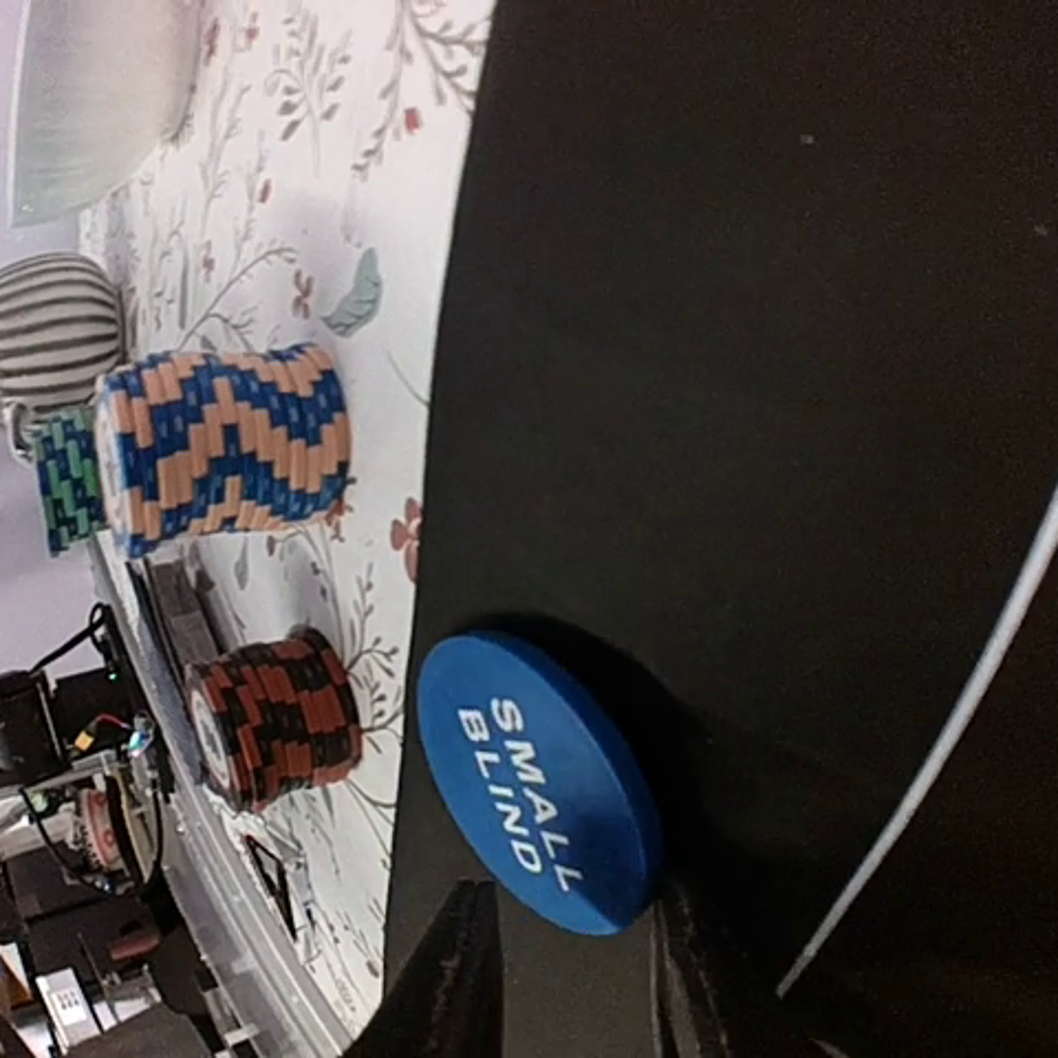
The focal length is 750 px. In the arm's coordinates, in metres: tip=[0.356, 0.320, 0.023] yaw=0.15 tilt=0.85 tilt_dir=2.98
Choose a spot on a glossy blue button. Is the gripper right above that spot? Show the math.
Glossy blue button: at (545, 792)
Going straight down, the gripper lands at: (584, 905)
Error right in the image ≈ -0.005 m
Error up in the image ≈ 0.018 m
Image right, in the arm's axes = (cos(yaw), sin(yaw)) = (cos(0.15), sin(0.15)) = (0.989, 0.149)
Image up, in the arm's axes = (-sin(yaw), cos(yaw)) = (-0.149, 0.989)
Move = error right × image right + error up × image up = -0.005 × (0.989, 0.149) + 0.018 × (-0.149, 0.989) = (-0.008, 0.017) m
New position = tip + move = (0.356, 0.320) + (-0.008, 0.017) = (0.348, 0.337) m
Distance to move = √((-0.008)² + 0.017²) = 0.019 m
Lined up (within 0.02 m)? 0.019 < 0.02, so yes
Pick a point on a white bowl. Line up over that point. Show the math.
White bowl: at (104, 67)
Going straight down, the gripper lands at: (584, 905)
Error right in the image ≈ -0.181 m
Error up in the image ≈ 0.178 m
Image right, in the arm's axes = (cos(yaw), sin(yaw)) = (cos(0.15), sin(0.15)) = (0.989, 0.149)
Image up, in the arm's axes = (-sin(yaw), cos(yaw)) = (-0.149, 0.989)
Move = error right × image right + error up × image up = -0.181 × (0.989, 0.149) + 0.178 × (-0.149, 0.989) = (-0.206, 0.149) m
New position = tip + move = (0.356, 0.320) + (-0.206, 0.149) = (0.150, 0.469) m
Distance to move = √((-0.206)² + 0.149²) = 0.254 m
Lined up before the move (within 0.02 m)? 0.254 ≥ 0.02, so no
